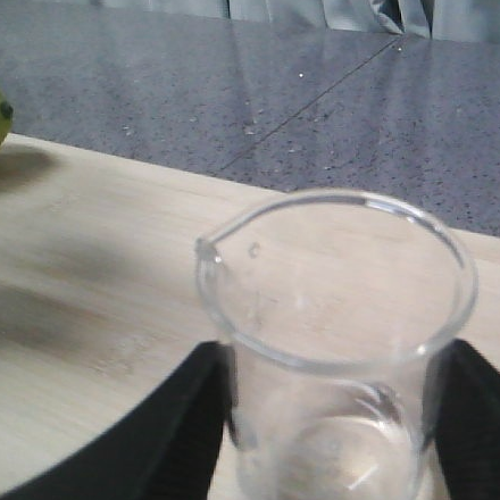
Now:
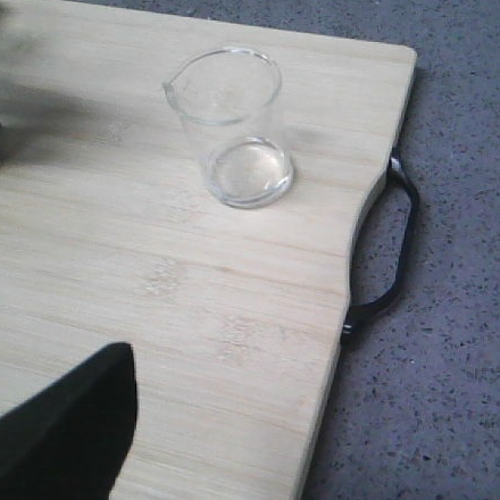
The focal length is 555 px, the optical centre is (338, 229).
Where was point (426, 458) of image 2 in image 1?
out of view
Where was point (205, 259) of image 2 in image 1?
out of view
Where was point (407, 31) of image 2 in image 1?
out of view
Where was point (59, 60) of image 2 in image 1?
[91, 231]
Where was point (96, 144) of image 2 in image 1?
[84, 373]
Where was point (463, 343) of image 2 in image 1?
out of view
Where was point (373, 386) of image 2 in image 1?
out of view
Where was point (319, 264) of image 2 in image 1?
out of view
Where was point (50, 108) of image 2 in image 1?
[44, 299]
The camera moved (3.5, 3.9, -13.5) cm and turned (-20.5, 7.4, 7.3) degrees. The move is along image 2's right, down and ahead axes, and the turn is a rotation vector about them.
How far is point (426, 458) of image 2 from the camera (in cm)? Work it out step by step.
Same point in image 1: out of view, so can't triangulate
Depth ~ 21.7 cm
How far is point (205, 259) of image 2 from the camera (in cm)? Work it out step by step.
Same point in image 1: out of view, so can't triangulate
Depth ~ 25.2 cm
